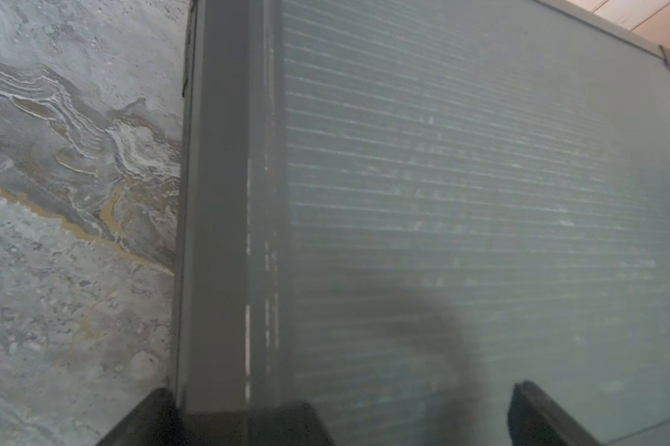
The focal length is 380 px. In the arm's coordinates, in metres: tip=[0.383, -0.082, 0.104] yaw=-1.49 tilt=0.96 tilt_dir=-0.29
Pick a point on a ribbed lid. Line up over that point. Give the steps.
Ribbed lid: at (486, 194)
Going straight down, the gripper lands at: (345, 402)
Gap right in the picture ≈ 0.046 m
Gap up in the picture ≈ 0.055 m
Picture right, in the arm's axes = (cos(yaw), sin(yaw)) = (cos(-1.49), sin(-1.49)) = (0.081, -0.997)
Picture up, in the arm's axes = (-sin(yaw), cos(yaw)) = (0.997, 0.081)
Move = gap right × picture right + gap up × picture up = 0.046 × (0.081, -0.997) + 0.055 × (0.997, 0.081) = (0.059, -0.041) m
Target = tip + move = (0.383, -0.082) + (0.059, -0.041) = (0.442, -0.123) m
Length of the move = √(0.059² + (-0.041)²) = 0.072 m
Already lined up (within 0.02 m)? 0.072 ≥ 0.02, so no
